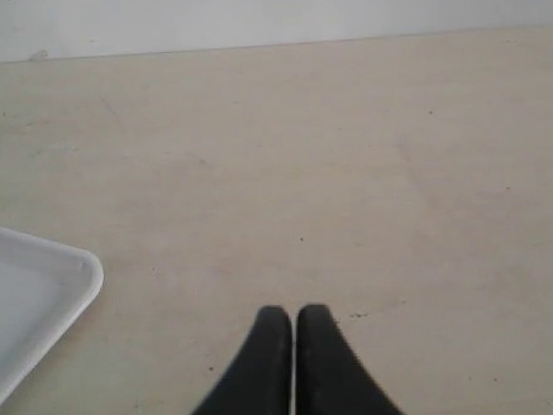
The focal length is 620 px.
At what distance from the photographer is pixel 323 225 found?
40.9 cm

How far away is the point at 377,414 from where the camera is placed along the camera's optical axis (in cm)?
8.0

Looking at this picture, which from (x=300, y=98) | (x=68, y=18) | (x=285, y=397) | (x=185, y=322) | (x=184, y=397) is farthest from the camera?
(x=68, y=18)

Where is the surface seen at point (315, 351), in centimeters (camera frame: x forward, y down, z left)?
(9.7, 2.2, -0.6)

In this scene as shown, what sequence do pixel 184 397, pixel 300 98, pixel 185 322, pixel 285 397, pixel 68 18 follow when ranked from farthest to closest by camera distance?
pixel 68 18 > pixel 300 98 > pixel 185 322 > pixel 184 397 > pixel 285 397

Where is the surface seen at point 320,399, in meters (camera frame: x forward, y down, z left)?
(0.085, 0.026, -0.006)

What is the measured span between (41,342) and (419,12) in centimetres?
48.0

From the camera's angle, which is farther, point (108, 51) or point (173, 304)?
point (108, 51)

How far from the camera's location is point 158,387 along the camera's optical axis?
0.319 metres

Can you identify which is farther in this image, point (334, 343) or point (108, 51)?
point (108, 51)

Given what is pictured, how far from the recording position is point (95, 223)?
428mm

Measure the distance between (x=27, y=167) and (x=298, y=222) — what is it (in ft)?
0.731

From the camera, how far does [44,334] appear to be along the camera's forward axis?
35.2 centimetres

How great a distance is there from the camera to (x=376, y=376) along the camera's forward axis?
31.3cm

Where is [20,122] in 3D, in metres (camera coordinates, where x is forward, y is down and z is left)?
(0.549, -0.074, 0.221)

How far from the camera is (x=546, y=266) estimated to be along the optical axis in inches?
14.40

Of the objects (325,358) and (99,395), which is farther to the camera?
(99,395)

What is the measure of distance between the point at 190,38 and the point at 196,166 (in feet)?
0.724

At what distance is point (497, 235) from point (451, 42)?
0.305 metres

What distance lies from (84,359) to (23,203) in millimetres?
163

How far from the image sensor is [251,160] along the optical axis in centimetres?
47.8

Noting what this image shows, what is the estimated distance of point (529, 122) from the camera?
496 mm

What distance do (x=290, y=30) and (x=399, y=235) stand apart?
32.2cm
